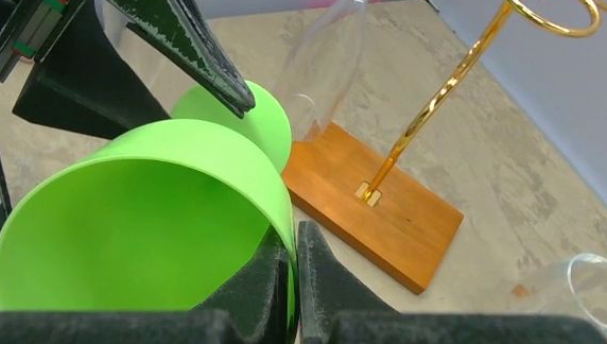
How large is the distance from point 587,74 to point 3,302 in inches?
29.74

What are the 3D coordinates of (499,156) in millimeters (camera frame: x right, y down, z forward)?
(276, -21, 652)

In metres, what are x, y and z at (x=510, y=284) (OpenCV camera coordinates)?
(0.240, 0.130, 0.530)

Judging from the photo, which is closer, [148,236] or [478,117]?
[148,236]

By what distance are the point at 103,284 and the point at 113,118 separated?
79 millimetres

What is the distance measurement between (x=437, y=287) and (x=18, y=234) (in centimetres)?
45.3

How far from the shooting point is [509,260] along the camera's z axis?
0.55m

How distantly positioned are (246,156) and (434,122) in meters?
0.56

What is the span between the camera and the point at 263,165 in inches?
5.67

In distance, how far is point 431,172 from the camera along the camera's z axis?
0.60m

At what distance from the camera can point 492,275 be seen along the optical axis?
52.9cm

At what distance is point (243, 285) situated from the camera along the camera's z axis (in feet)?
0.30

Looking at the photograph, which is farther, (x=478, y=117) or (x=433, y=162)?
(x=478, y=117)

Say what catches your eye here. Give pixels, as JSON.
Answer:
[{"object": "wine glass", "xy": [149, 219]}]

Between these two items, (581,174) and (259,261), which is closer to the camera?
(259,261)

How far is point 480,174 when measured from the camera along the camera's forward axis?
62.2 centimetres

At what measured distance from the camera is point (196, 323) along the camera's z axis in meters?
0.04

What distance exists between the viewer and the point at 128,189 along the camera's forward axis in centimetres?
15.5
